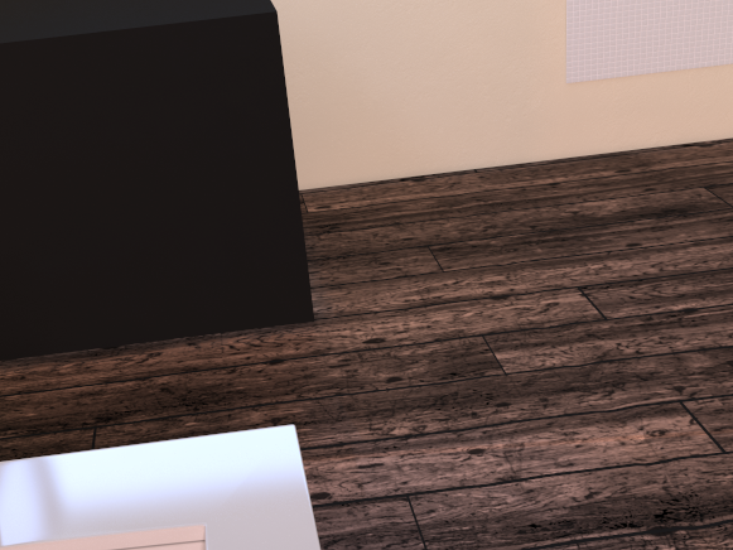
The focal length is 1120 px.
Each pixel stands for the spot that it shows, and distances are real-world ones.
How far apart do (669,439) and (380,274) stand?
3.57 ft

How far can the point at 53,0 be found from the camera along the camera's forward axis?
2993 millimetres

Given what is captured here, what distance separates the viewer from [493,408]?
2356 mm

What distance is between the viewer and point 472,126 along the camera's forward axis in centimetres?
384

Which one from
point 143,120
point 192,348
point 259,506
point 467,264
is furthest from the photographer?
point 467,264

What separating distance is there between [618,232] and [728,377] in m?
0.90

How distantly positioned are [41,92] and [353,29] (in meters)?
1.41

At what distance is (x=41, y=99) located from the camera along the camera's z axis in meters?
2.48

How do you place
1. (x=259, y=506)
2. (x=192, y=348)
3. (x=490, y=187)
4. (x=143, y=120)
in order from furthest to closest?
(x=490, y=187) → (x=192, y=348) → (x=143, y=120) → (x=259, y=506)

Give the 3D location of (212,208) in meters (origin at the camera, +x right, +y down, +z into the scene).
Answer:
(-0.37, -0.16, 2.65)

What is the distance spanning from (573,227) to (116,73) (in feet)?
4.77

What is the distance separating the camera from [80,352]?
275 centimetres

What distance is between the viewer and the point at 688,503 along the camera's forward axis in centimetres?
200

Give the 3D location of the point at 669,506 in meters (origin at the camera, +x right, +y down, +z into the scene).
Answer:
(0.53, 0.41, 1.99)

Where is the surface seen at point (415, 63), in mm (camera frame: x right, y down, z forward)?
(158, -691, 3724)

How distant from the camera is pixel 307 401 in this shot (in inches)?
95.8

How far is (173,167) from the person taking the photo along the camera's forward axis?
2590 mm

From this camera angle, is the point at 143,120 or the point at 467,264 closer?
the point at 143,120

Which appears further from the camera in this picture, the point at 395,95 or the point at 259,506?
the point at 395,95

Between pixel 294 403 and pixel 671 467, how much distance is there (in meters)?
0.80

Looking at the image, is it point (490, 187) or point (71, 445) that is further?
point (490, 187)

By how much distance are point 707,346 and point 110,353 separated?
4.61ft

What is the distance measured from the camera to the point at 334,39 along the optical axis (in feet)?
12.0
